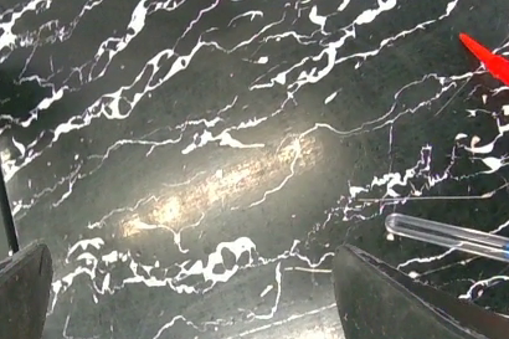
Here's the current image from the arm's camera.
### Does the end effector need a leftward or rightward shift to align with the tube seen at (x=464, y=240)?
right

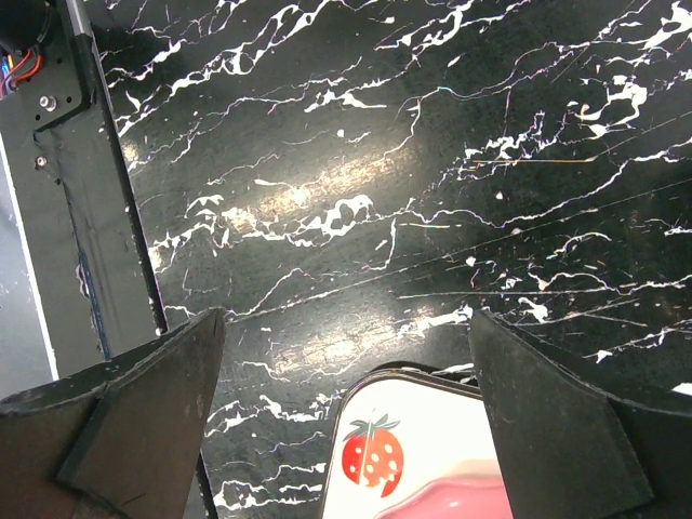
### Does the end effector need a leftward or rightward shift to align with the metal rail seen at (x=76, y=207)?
left

